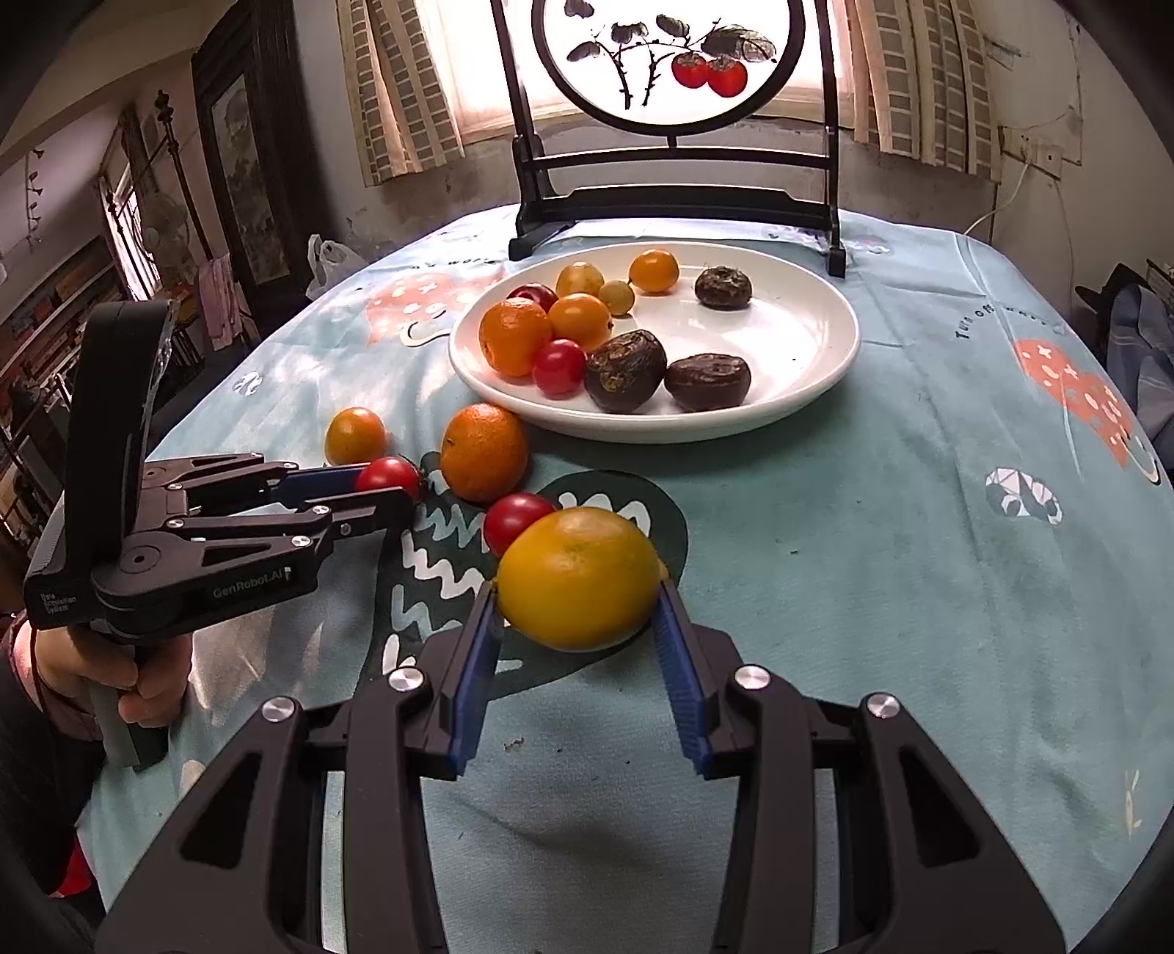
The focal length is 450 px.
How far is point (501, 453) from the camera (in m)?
0.192
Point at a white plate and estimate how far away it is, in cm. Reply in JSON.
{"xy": [797, 336], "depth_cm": 26.0}
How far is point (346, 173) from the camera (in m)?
1.154
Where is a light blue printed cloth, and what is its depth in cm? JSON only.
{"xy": [952, 534], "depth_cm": 14.9}
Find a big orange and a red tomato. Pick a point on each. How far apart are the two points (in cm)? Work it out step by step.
Big orange: at (483, 448), depth ≈ 19.0 cm
Red tomato: at (515, 511), depth ≈ 17.2 cm
Offset across the image ≈ 3.1 cm
Depth offset = 19.0 − 17.2 = 1.8 cm
Straight-line distance = √(offset across the image² + depth offset²) = √(3.1² + 1.8²) = 3.6 cm
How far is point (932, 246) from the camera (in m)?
0.383
